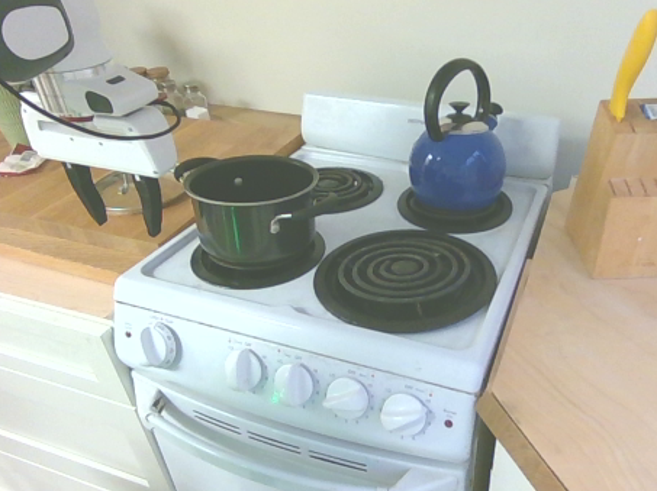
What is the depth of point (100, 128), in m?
0.650
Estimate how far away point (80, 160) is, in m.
0.689
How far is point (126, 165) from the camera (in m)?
0.666
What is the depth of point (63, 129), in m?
0.673
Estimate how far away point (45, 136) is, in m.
0.687
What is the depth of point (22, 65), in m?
0.522
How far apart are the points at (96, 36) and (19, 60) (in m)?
0.117
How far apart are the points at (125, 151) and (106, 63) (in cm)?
9.7
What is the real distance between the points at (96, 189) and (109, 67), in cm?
18.0
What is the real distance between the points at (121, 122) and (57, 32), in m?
0.103
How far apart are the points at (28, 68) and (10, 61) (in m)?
0.018
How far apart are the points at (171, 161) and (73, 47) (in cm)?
14.9
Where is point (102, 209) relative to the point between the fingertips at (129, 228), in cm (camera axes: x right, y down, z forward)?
-3.7, -2.5, 0.1
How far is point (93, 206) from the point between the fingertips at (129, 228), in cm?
5.2
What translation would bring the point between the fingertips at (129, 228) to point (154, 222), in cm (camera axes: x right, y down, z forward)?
4.6, -0.5, -2.9
